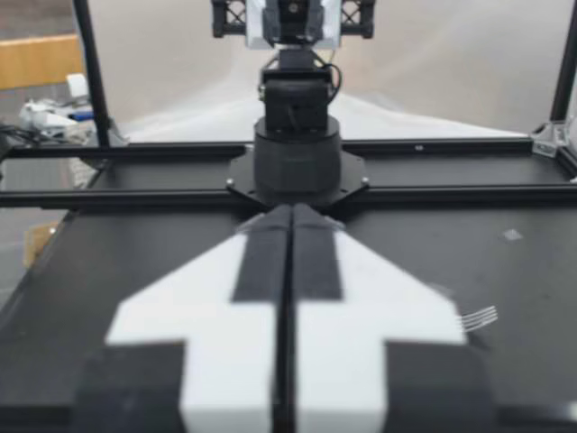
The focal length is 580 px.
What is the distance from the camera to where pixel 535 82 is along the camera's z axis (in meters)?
1.009

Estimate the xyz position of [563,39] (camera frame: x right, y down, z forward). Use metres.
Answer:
(0.465, -0.311, 0.962)

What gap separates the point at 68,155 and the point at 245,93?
0.337 metres

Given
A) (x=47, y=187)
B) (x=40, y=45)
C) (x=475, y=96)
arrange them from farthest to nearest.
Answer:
(x=40, y=45)
(x=475, y=96)
(x=47, y=187)

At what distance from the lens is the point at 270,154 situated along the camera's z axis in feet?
2.566

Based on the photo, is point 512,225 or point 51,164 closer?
point 512,225

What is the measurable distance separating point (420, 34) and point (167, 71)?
18.08 inches

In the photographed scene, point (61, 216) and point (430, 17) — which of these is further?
point (430, 17)

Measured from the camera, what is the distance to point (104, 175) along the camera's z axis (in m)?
0.922

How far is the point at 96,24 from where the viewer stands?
93.5cm

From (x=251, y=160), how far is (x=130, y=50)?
0.991 feet

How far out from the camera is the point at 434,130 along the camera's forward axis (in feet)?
3.504

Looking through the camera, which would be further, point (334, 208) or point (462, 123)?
point (462, 123)

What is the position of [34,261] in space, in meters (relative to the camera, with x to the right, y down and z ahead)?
(-0.306, 0.045, 0.700)

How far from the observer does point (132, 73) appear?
3.259 ft

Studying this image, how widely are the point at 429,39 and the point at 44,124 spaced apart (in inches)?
112.01

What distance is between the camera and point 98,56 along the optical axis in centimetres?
95.9

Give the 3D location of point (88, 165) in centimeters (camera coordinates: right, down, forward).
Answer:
(-32.9, -9.9, 96.0)

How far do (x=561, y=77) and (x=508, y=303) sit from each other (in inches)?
19.86

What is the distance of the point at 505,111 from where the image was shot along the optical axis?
105.0 cm

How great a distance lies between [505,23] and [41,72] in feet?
13.145

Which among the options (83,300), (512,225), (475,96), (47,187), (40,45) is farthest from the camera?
(40,45)

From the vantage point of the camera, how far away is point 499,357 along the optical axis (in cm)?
54.5
